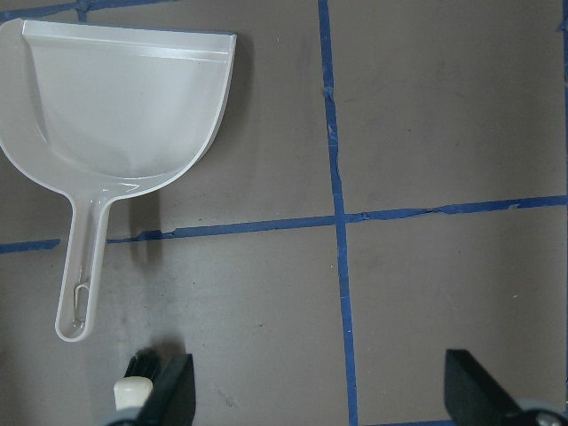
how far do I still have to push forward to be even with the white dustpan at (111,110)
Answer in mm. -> 280
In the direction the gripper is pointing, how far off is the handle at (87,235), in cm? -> 21.6
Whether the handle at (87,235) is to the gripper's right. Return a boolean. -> False
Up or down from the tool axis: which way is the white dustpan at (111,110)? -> up
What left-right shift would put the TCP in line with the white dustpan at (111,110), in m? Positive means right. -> -0.192
